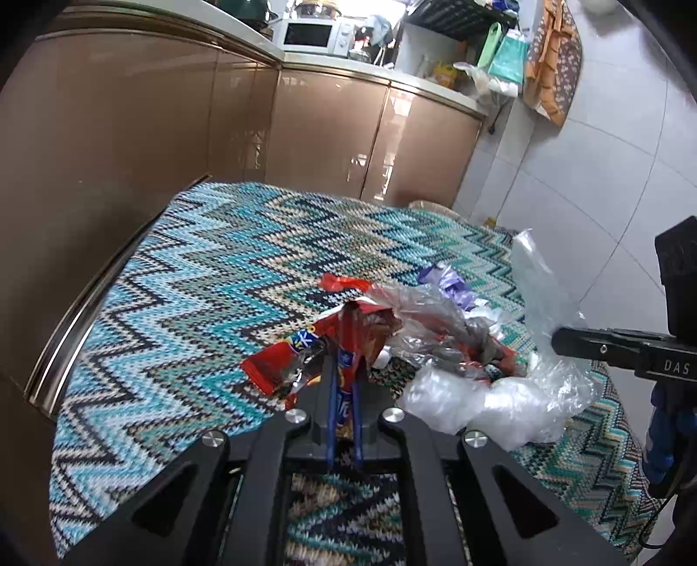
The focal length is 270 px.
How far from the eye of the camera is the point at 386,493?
0.118 metres

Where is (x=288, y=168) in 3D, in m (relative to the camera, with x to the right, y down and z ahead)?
(-0.248, -0.548, 1.071)

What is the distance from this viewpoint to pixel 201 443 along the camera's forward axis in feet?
0.201

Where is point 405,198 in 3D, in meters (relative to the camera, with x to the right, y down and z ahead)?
(0.284, -0.440, 1.173)

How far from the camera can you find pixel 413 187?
113.5 centimetres

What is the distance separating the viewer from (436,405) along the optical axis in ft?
0.366

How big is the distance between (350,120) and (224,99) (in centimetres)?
62.9

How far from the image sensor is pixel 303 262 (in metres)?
0.254

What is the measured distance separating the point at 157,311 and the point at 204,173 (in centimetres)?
45.7

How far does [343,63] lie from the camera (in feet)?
2.517

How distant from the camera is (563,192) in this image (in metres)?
0.640

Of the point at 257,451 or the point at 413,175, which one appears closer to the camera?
the point at 257,451

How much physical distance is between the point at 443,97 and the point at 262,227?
1054mm

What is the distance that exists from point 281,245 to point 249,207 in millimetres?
85

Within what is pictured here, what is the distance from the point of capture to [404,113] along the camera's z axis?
907 mm

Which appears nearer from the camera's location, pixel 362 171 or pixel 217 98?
pixel 217 98

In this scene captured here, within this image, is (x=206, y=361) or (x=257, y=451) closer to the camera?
(x=257, y=451)

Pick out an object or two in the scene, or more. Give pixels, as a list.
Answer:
- red snack wrapper [304,353]
